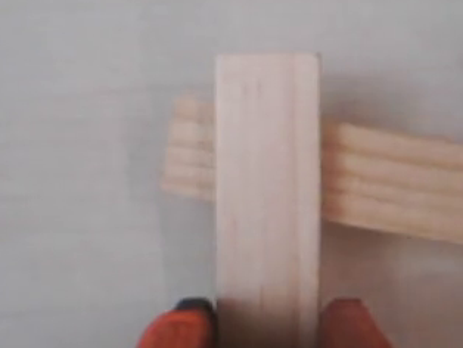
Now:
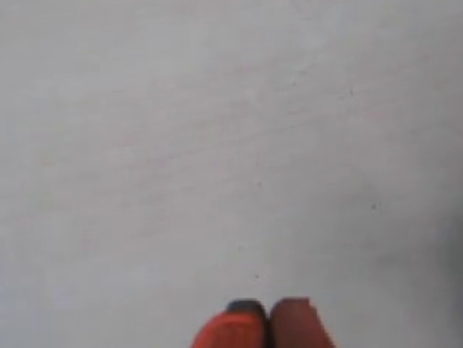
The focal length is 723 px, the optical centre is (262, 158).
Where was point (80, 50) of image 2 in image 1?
out of view
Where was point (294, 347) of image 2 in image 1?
on the gripper
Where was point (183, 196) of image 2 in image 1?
out of view
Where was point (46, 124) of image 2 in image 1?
out of view
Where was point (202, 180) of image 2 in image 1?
out of view
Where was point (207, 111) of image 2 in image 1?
out of view
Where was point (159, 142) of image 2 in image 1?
out of view
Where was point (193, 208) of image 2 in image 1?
out of view
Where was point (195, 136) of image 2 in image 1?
out of view
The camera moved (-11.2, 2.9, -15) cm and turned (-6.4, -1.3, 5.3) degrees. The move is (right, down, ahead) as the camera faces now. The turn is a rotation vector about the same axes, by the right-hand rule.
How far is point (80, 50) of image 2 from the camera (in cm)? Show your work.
In image 1: out of view, so can't triangulate
Estimated depth ≈ 26.4 cm
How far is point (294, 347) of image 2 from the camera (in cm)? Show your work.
In image 1: it moves with the camera, so can't triangulate
Estimated depth ≈ 9.7 cm
